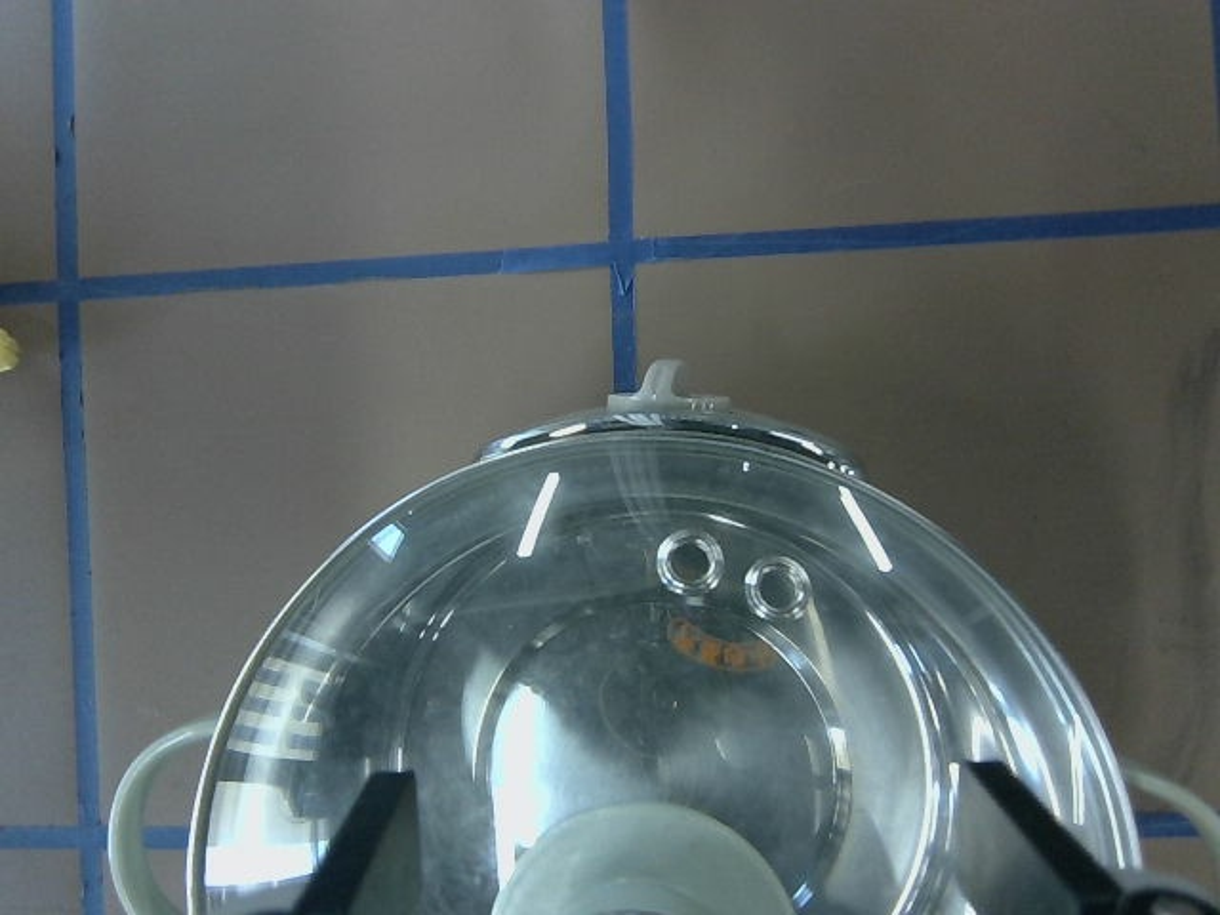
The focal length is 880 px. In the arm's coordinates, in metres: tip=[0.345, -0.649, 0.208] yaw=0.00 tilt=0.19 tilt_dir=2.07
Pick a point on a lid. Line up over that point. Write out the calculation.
Lid: at (671, 624)
Going straight down, the gripper lands at: (689, 673)
Offset right in the picture ≈ -0.005 m
Offset up in the picture ≈ 0.015 m
Picture right, in the arm's axes = (cos(yaw), sin(yaw)) = (cos(0.00), sin(0.00)) = (1.000, 0.000)
Picture up, in the arm's axes = (-sin(yaw), cos(yaw)) = (0.000, 1.000)
Move = offset right × picture right + offset up × picture up = -0.005 × (1.000, 0.000) + 0.015 × (0.000, 1.000) = (-0.005, 0.015) m
Goal = tip + move = (0.345, -0.649) + (-0.005, 0.015) = (0.340, -0.634) m
Length of the move = √((-0.005)² + 0.015²) = 0.016 m
Already lined up (within 0.02 m)? 0.016 < 0.02, so yes
